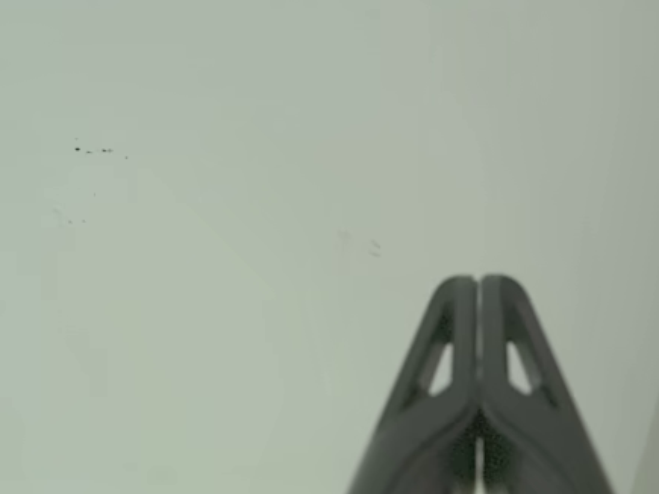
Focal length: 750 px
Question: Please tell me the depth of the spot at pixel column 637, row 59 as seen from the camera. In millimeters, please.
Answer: 552

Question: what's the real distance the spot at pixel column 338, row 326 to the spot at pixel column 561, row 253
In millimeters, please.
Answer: 238

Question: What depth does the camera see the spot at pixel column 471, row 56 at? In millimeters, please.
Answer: 582

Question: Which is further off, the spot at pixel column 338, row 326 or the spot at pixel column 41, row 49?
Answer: spot at pixel column 338, row 326

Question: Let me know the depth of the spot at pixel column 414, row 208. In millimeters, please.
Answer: 673

